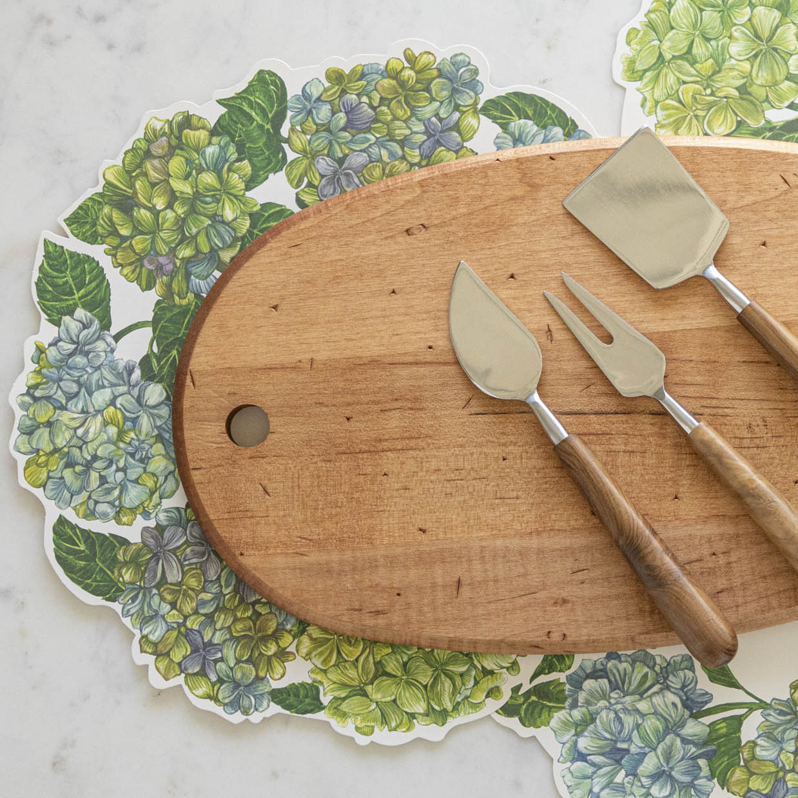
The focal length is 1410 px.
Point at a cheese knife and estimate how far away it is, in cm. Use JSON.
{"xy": [628, 528], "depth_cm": 67.8}
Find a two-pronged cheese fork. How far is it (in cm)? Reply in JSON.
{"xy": [729, 468], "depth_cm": 67.9}
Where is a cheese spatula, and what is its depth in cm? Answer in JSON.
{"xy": [688, 247], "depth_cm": 70.3}
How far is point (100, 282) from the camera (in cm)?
76.0
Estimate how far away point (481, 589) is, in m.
0.714
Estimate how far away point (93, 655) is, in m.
0.754
